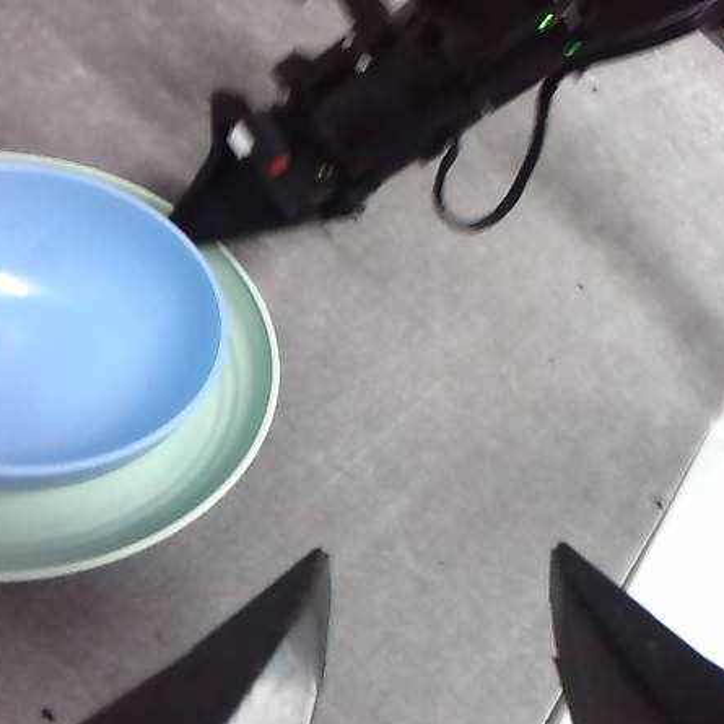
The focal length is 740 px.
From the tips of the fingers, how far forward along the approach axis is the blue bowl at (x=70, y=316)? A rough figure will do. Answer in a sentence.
To be level with the blue bowl at (x=70, y=316), the gripper must still advance 19 centimetres.
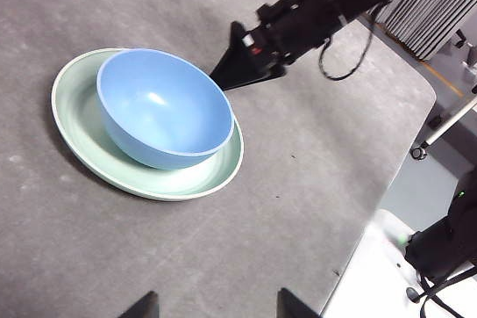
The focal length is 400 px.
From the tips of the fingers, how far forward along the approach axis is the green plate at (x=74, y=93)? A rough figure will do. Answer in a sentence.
To be level with the green plate at (x=74, y=93), the gripper must still advance 31 centimetres.
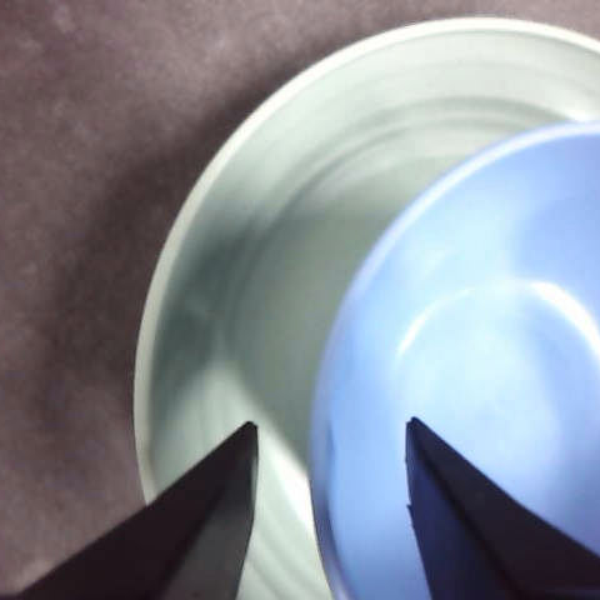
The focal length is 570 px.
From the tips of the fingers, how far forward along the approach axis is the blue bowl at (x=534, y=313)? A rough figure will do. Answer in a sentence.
To be level with the blue bowl at (x=534, y=313), the gripper must still advance 5 centimetres.
